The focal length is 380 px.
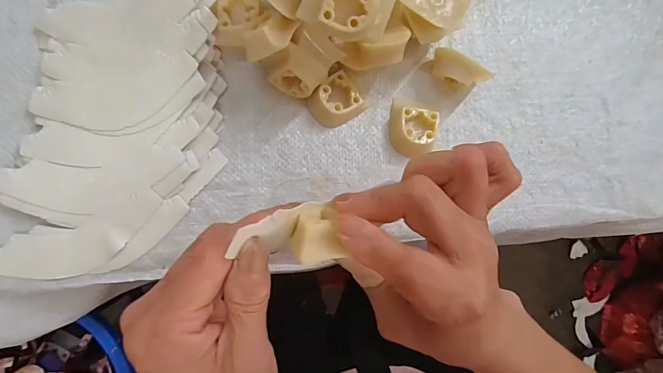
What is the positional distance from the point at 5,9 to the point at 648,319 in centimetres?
138.1

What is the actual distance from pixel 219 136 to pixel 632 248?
1.277 meters

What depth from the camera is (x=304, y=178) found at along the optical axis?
29.3 cm

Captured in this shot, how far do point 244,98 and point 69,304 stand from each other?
208 millimetres

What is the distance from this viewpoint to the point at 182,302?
15.1 centimetres

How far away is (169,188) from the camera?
274 millimetres

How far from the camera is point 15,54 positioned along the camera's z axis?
0.276 meters

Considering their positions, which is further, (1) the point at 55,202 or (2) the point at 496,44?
(2) the point at 496,44

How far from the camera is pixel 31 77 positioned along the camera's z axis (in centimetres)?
27.6

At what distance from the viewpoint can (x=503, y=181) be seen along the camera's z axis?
7.45 inches

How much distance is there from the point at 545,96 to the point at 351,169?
0.604ft

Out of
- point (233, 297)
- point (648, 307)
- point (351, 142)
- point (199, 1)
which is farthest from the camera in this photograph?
point (648, 307)

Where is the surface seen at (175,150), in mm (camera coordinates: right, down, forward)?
(-111, -26, 272)

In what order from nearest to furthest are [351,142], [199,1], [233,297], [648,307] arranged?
1. [233,297]
2. [199,1]
3. [351,142]
4. [648,307]

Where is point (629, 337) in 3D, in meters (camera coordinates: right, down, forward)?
(0.815, 0.412, 1.013)

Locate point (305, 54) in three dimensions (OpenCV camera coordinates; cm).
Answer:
(-1.8, -9.2, 26.3)

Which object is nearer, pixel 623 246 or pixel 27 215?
pixel 27 215

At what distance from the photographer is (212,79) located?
28.6 centimetres

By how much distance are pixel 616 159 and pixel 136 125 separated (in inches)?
15.42

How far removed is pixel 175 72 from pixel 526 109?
0.283m

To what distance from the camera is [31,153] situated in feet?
0.873

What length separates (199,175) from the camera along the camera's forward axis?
11.04 inches

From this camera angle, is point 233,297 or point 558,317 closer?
point 233,297
